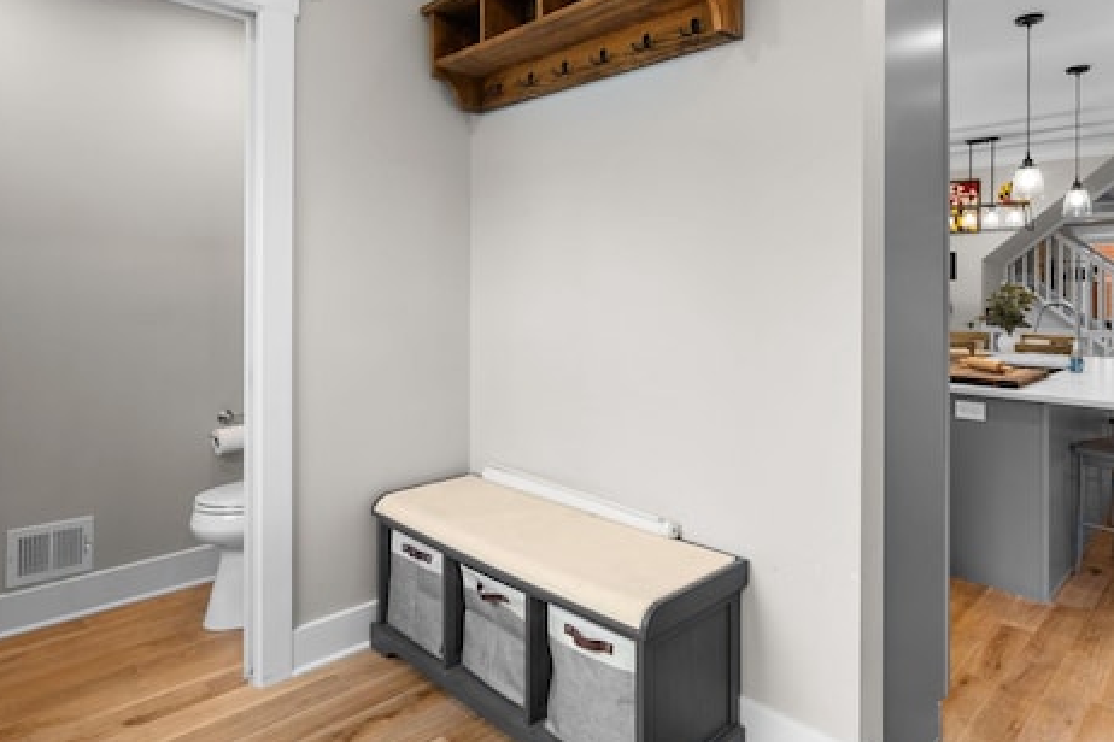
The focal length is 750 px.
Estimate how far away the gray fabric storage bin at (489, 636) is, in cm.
209.2
